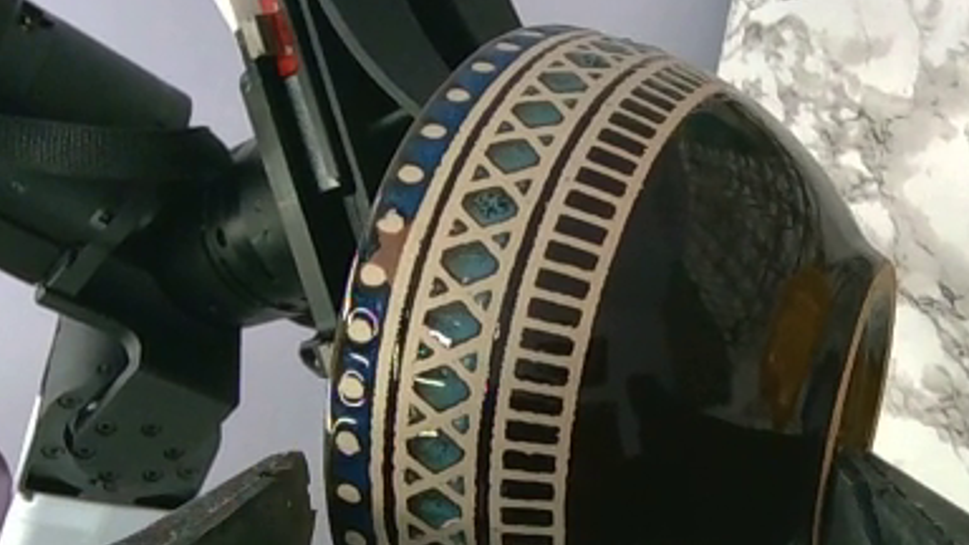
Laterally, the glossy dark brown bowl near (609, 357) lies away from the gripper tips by 0.006 meters to the right.
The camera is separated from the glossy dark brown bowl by 0.124 meters.
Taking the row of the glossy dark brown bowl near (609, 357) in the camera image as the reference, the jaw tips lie below it.
